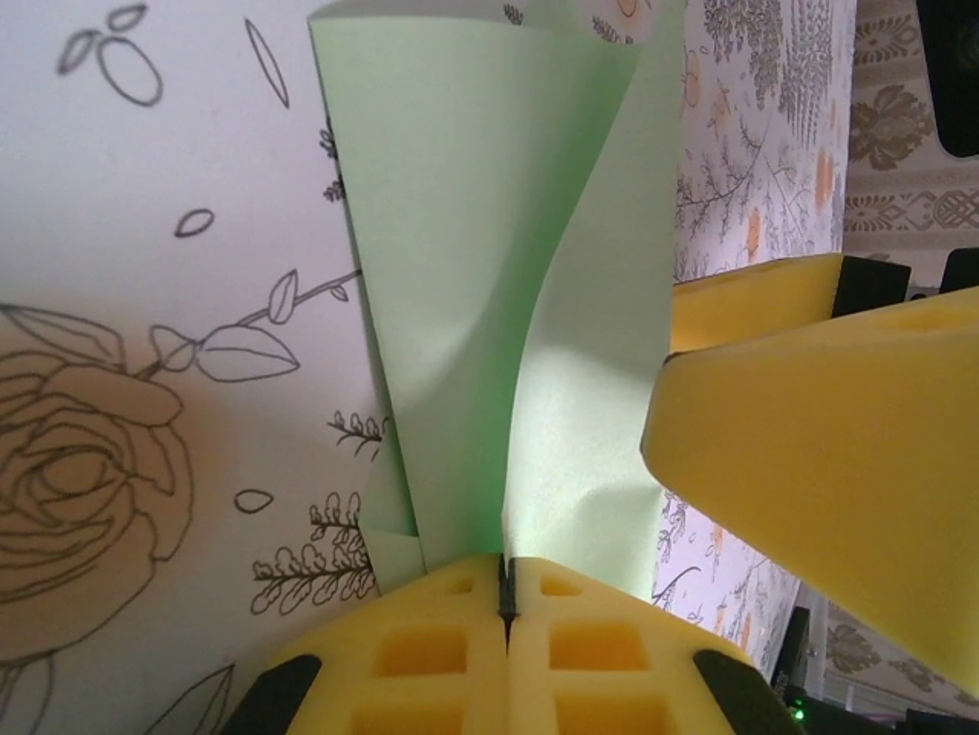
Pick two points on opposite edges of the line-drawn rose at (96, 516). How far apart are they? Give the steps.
Actual span ≈ 2.4 cm
Endpoints: (96, 365), (96, 630)
Apparent span = 630 − 365 = 265 px
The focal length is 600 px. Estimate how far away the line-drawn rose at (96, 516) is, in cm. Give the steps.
Depth = focal length × actual span ÷ apparent span = 600 × 2.4 ÷ 265 = 5.4 cm
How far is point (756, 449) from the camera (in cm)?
6.4
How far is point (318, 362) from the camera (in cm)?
7.2
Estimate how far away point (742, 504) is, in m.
0.07
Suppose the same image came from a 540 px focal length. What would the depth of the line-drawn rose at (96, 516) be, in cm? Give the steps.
Depth = focal length × actual span ÷ apparent span = 540 × 2.4 ÷ 265 = 4.9 cm
